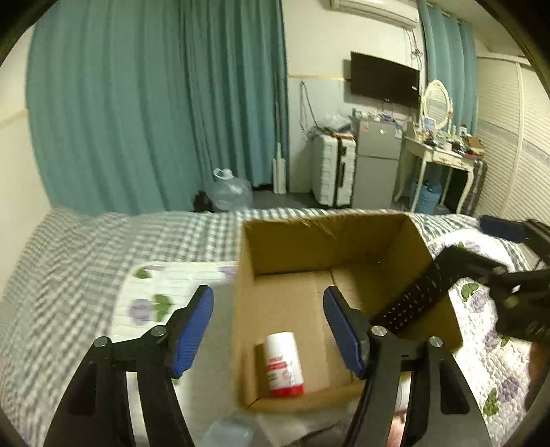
Operator: What's the as-the-crow-flies distance from the grey checked sheet at [86, 248] to the black remote control at [416, 296]?
Options: 0.608m | 1.008m
Robot: 0.608m
Operator: The small fridge at [376, 162] or the black remote control at [416, 296], farther from camera?
Options: the black remote control | the small fridge
Robot: the small fridge
Operator: Could you estimate how far the red cap at [287, 392] is from the camera?
Options: 0.321m | 0.172m
Robot: 0.172m
Operator: What is the depth value of the grey checked sheet at [86, 248]?
Options: 0.362m | 0.197m
Robot: 0.362m
Operator: How far does the camera sit from the spot at [165, 381]?
Options: 0.051m | 0.024m
Robot: 0.051m
